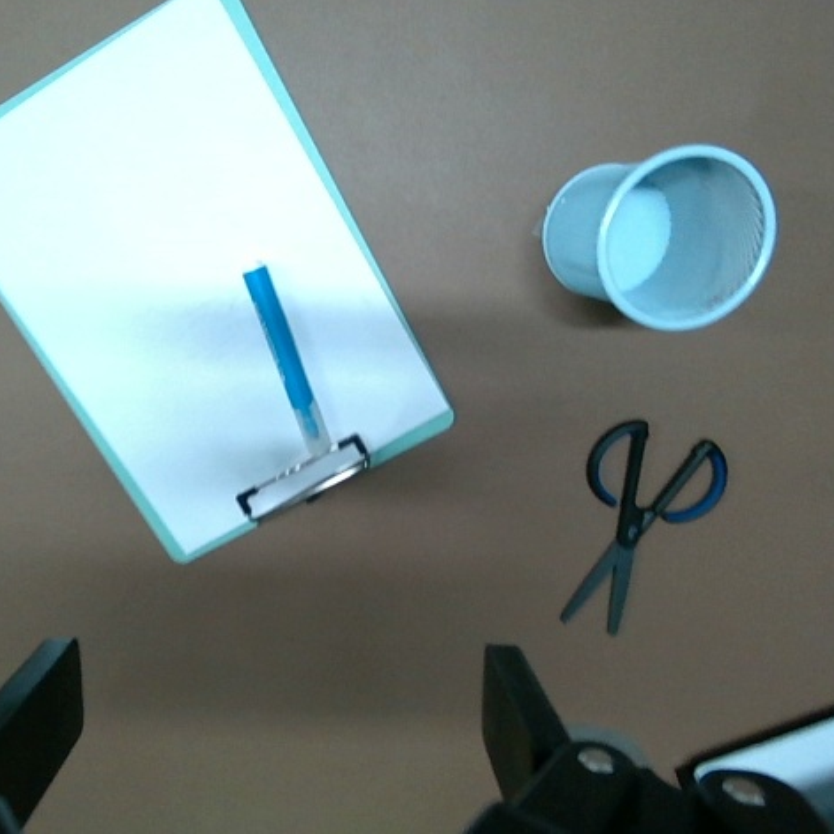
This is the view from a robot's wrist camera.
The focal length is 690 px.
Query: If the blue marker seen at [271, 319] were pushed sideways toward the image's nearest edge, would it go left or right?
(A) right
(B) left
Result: B
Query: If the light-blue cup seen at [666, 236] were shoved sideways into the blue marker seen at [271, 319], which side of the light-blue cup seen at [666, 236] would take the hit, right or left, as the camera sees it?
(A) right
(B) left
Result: B
